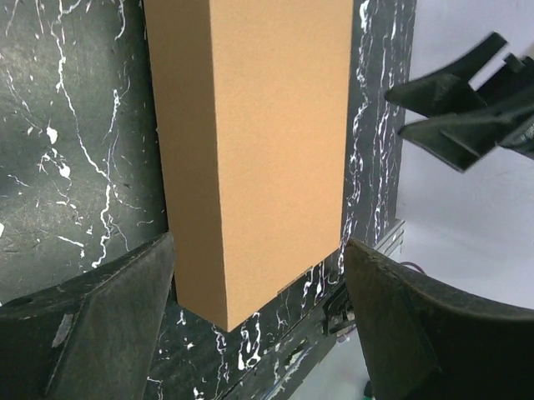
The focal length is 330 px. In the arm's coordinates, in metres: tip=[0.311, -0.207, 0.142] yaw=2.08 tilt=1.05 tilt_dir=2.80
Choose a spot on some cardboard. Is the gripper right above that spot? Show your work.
Cardboard: at (251, 74)
Spot straight below the gripper: (115, 200)
Offset right in the picture ≈ 0.066 m
Offset up in the picture ≈ 0.083 m
Picture right, in the arm's axes = (cos(yaw), sin(yaw)) = (cos(2.08), sin(2.08)) = (-0.487, 0.873)
Picture up, in the arm's axes = (-sin(yaw), cos(yaw)) = (-0.873, -0.487)
Move = offset right * picture right + offset up * picture up = 0.066 * (-0.487, 0.873) + 0.083 * (-0.873, -0.487) = (-0.105, 0.017) m
Goal = tip + move = (0.311, -0.207) + (-0.105, 0.017) = (0.206, -0.190) m
Distance to move = sqrt((-0.105)^2 + 0.017^2) = 0.106 m
Lined up (within 0.02 m)? 0.106 >= 0.02, so no
